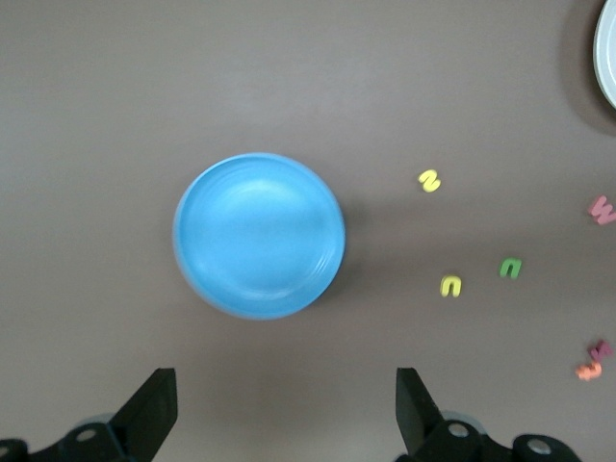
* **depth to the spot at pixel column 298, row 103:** 423 millimetres
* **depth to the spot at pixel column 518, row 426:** 528 millimetres
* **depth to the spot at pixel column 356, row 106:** 424 millimetres
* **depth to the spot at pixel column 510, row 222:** 458 millimetres
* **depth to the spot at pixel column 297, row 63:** 413 millimetres
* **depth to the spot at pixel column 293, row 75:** 416 millimetres
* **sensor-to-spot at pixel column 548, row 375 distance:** 509 millimetres
